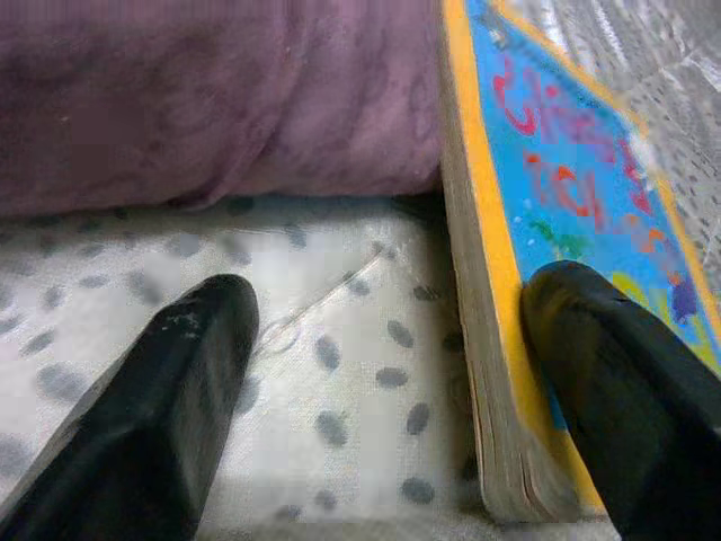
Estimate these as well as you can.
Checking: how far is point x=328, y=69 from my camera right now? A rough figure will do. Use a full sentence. The picture puts point x=328, y=69 at a depth of 9 cm.
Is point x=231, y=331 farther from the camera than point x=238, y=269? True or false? false
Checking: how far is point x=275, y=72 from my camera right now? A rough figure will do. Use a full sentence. Looking through the camera, point x=275, y=72 is about 8 cm away.
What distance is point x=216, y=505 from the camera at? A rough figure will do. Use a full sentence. From where the picture was taken, point x=216, y=505 is about 8 cm away.
